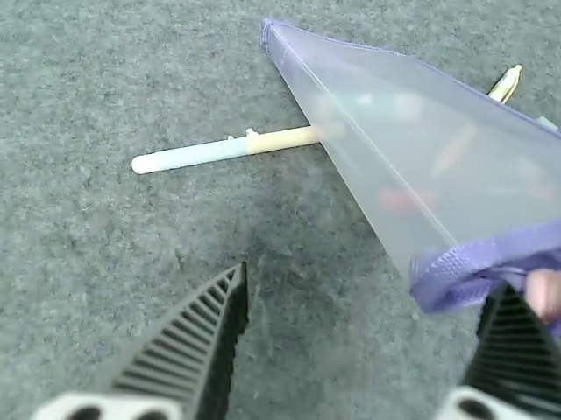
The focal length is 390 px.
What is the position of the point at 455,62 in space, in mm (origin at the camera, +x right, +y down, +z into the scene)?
(146, -122, 328)

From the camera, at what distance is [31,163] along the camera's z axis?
23.6cm

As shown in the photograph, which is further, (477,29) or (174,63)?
(477,29)

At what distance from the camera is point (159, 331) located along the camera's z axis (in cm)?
9.2

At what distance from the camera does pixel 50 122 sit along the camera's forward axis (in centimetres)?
24.7

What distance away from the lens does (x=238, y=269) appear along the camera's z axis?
11.6 centimetres

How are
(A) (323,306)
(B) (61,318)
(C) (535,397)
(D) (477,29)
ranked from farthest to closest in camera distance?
(D) (477,29) → (A) (323,306) → (B) (61,318) → (C) (535,397)

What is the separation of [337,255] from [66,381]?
6.49 inches

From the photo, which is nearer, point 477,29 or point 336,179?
point 336,179

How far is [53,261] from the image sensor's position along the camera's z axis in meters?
0.220

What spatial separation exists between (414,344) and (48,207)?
23.1 centimetres

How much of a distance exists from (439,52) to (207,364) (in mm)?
330

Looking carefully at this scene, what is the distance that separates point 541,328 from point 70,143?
252 millimetres

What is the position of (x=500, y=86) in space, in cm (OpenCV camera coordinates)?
(17.9, -10.1, 32.1)

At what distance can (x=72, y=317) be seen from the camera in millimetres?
212

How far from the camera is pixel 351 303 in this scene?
0.244 metres

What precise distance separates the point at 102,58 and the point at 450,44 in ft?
0.901

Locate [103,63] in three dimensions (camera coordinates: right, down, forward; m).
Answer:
(-0.118, -0.099, 0.268)

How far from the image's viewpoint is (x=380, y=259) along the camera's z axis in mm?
257

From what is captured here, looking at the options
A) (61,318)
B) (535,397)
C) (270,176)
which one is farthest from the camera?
(270,176)

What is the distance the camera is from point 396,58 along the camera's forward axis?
313 millimetres

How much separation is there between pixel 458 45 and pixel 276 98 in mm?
173
